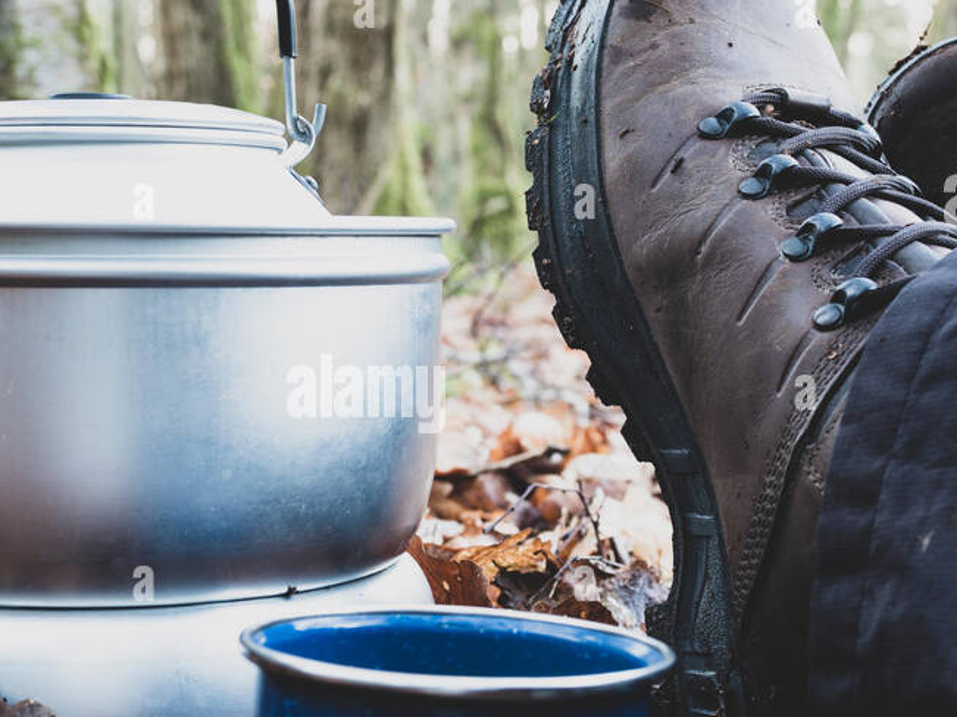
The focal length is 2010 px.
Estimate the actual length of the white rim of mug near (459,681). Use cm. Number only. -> 9.2
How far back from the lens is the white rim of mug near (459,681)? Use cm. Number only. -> 42.1
